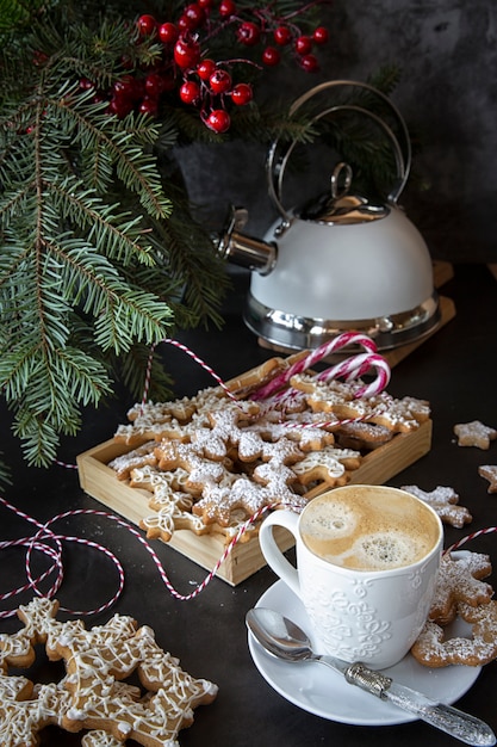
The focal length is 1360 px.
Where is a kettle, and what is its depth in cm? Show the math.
Location: (337, 254)
Edge pixels: (333, 338), (345, 80)
Apparent size = sqrt((345 - 333)**2 + (338 - 80)**2) = 258 px
Actual size ~ 23.1 cm
Depth = focal length * actual size / apparent size = 1360 * 23.1 / 258 = 121.8 cm
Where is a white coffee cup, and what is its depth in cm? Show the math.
Location: (361, 568)
Edge pixels: (333, 489), (395, 661)
Apparent size = sqrt((395 - 333)**2 + (661 - 489)**2) = 183 px
Actual size ~ 11.3 cm
Depth = focal length * actual size / apparent size = 1360 * 11.3 / 183 = 84.0 cm
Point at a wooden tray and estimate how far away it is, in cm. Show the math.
Location: (216, 544)
Edge pixels: (89, 494), (428, 449)
Apparent size = sqrt((428 - 89)**2 + (494 - 449)**2) = 342 px
Actual size ~ 25.5 cm
Depth = focal length * actual size / apparent size = 1360 * 25.5 / 342 = 101.4 cm
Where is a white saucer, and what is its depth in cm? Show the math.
Location: (334, 685)
Edge pixels: (250, 652), (455, 699)
Apparent size = sqrt((455 - 250)**2 + (699 - 652)**2) = 210 px
Actual size ~ 13.1 cm
Depth = focal length * actual size / apparent size = 1360 * 13.1 / 210 = 84.8 cm
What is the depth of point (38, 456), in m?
0.995
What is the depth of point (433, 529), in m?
0.850
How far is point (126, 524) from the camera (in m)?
1.004
